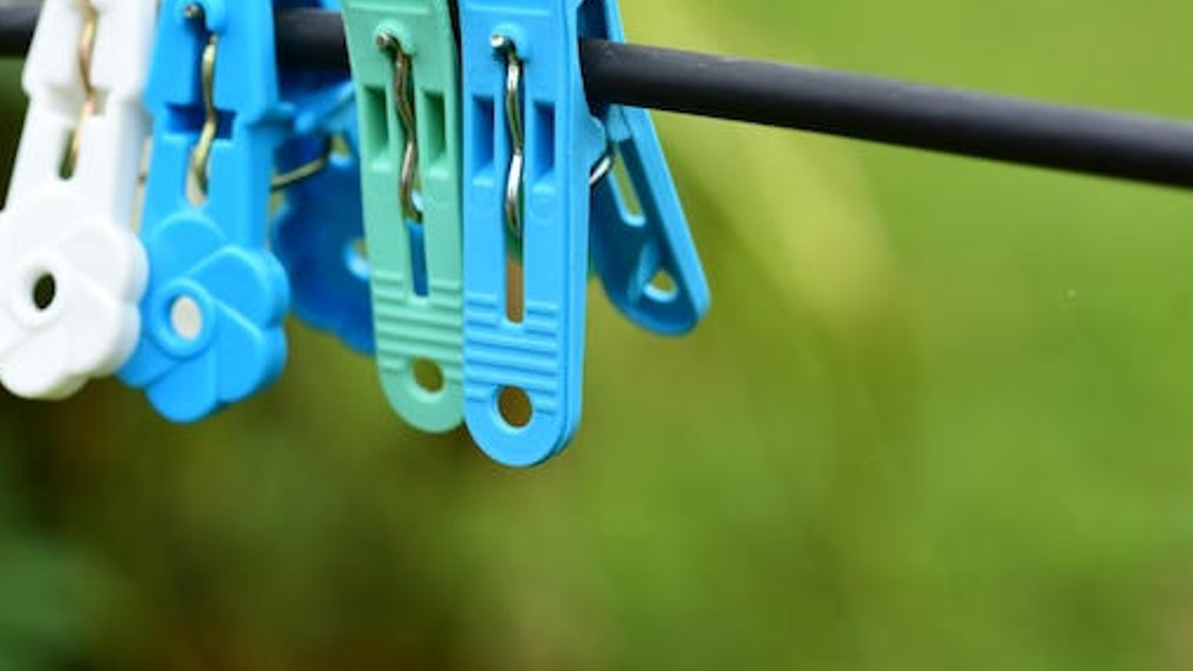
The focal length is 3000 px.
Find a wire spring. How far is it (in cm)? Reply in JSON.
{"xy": [514, 130], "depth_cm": 38.1}
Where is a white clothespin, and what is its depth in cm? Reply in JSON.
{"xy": [76, 161], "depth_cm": 41.9}
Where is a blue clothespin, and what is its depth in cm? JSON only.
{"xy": [549, 170], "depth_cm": 38.3}
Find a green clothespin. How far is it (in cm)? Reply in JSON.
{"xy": [408, 135], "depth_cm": 39.7}
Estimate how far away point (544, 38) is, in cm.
37.6
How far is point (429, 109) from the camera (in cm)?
39.2
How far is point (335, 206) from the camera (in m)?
0.440
